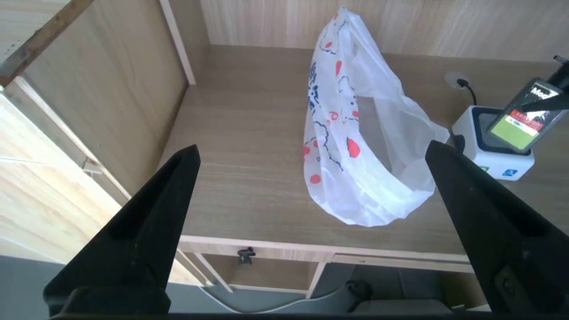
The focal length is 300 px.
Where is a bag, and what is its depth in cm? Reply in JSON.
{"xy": [366, 192], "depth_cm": 40.1}
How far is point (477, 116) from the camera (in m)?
0.493
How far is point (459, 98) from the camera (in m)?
0.604
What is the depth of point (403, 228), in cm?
45.0
